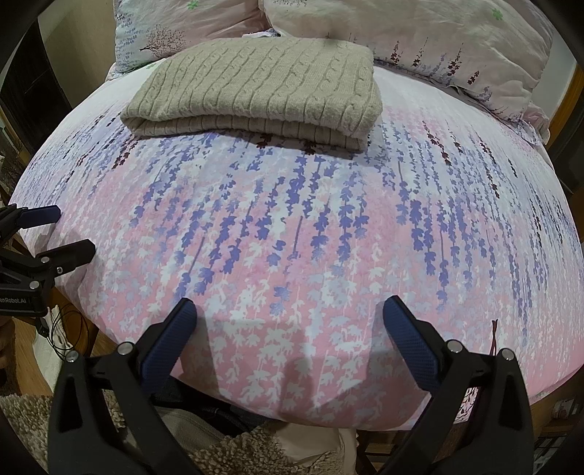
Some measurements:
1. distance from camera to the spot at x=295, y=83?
About 0.14 meters from the camera.
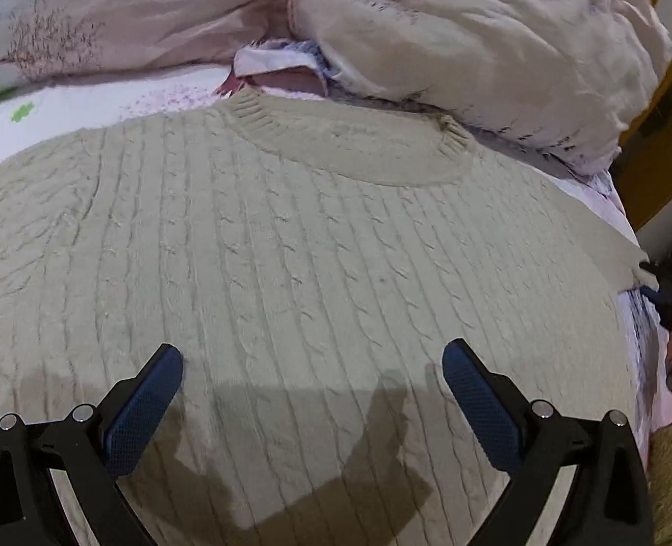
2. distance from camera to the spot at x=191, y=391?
About 0.11 meters from the camera.
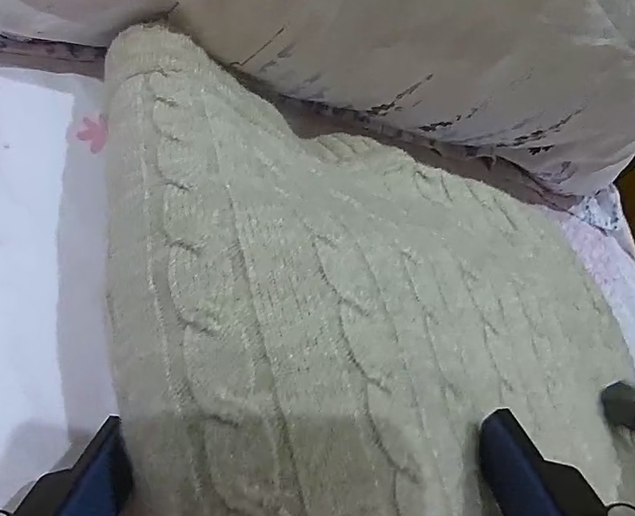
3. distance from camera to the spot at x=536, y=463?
About 0.09 meters from the camera.
